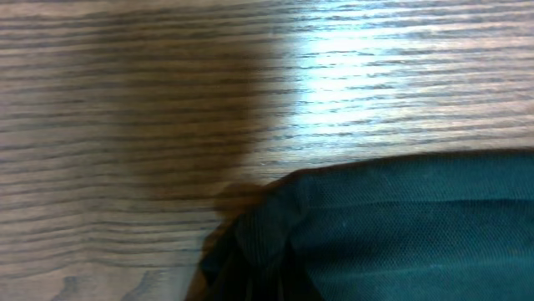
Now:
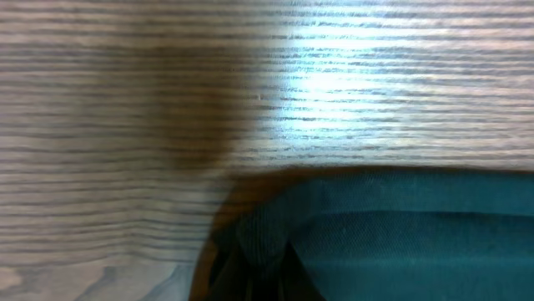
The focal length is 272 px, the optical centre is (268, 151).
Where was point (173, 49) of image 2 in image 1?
[108, 16]
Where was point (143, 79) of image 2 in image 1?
[77, 56]
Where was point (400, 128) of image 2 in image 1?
[397, 97]
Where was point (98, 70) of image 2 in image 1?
[20, 47]
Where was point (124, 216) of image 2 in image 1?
[79, 219]
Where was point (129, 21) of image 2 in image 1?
out of view
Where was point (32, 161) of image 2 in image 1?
out of view
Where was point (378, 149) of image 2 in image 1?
[371, 124]
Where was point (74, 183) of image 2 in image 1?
[15, 185]
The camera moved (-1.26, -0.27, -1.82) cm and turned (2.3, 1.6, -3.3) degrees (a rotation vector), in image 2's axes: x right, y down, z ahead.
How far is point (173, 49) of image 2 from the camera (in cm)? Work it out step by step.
In image 1: (108, 16)
Lens distortion: small
With the camera's turn undone = (108, 16) rotated by (-2.3, -1.6, 3.3) degrees = (109, 18)
Parallax in x = 109 - 173 = -64 px
Pixels from centre = 109 - 268 = -159 px
Depth = (focal length * move right - pixels from centre * move ahead) / parallax = (272 * (-1.26) - (-159) * (-1.82)) / (-64) = (-342.72 - 289.38) / (-64) = -632.1 / (-64) = 9.9 cm
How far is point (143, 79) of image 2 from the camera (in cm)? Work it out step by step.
In image 1: (77, 56)
Lens distortion: small
With the camera's turn undone = (77, 56) rotated by (-2.3, -1.6, 3.3) degrees = (74, 55)
Parallax in x = 74 - 143 = -69 px
Pixels from centre = 74 - 268 = -194 px
Depth = (focal length * move right - pixels from centre * move ahead) / parallax = (272 * (-1.26) - (-194) * (-1.82)) / (-69) = (-342.72 - 353.08) / (-69) = -695.8 / (-69) = 10.1 cm
